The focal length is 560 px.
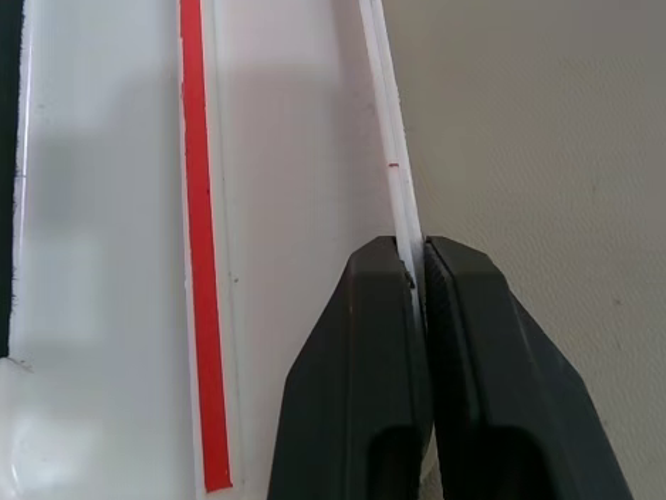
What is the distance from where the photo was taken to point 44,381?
12.1 cm

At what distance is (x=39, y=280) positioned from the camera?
125 mm

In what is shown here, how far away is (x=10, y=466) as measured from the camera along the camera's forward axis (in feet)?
0.387

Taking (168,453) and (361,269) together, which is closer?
(361,269)

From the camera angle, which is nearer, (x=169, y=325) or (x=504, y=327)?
(x=504, y=327)

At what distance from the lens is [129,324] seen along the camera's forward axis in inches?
4.63

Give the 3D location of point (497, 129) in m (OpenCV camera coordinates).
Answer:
(0.034, -0.025, 0.113)

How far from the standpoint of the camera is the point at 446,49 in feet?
0.390

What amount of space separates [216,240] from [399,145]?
4.4 centimetres

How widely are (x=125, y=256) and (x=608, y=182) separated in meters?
0.100

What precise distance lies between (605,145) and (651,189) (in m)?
0.012

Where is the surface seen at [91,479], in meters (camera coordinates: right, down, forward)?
(-0.046, 0.044, 0.113)

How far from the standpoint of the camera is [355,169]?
0.379 feet

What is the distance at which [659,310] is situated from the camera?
0.325ft

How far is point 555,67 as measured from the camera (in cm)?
11.2

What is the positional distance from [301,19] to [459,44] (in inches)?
1.46

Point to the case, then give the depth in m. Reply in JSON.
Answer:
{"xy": [379, 87], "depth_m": 0.101}
